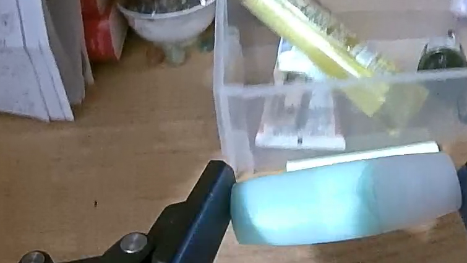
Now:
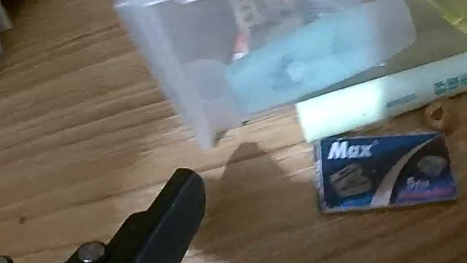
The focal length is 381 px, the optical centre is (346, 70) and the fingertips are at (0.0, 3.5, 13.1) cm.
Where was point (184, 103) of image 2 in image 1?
[228, 153]
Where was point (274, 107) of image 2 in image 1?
[276, 164]
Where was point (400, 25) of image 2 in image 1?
[355, 127]
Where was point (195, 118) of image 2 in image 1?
[231, 162]
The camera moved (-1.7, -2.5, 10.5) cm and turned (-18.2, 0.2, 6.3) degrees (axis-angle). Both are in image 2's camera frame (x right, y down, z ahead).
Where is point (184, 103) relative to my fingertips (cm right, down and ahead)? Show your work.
Match in image 1: (228, 153)
Lens distortion: too large to triangulate
Depth ~ 11.1 cm
Right of the camera ~ -5.1 cm
Down from the camera ~ 1.0 cm
From the fingertips = (right, down, depth) - fingertips = (-5.1, 1.0, 11.1) - (0.0, 3.5, 13.1) = (-5.1, -2.5, -2.0) cm
Between the fingers? no
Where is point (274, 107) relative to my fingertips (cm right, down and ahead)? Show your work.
Match in image 1: (276, 164)
Lens distortion: too large to triangulate
Depth ~ 14.2 cm
Right of the camera = (x - centre x) * depth / focal length = (274 - 346) * 14.2 / 381 = -2.7 cm
Down from the camera = (y - centre y) * depth / focal length = (107 - 70) * 14.2 / 381 = 1.4 cm
From the fingertips = (right, down, depth) - fingertips = (-2.7, 1.4, 14.2) - (0.0, 3.5, 13.1) = (-2.7, -2.1, 1.1) cm
Between the fingers? no
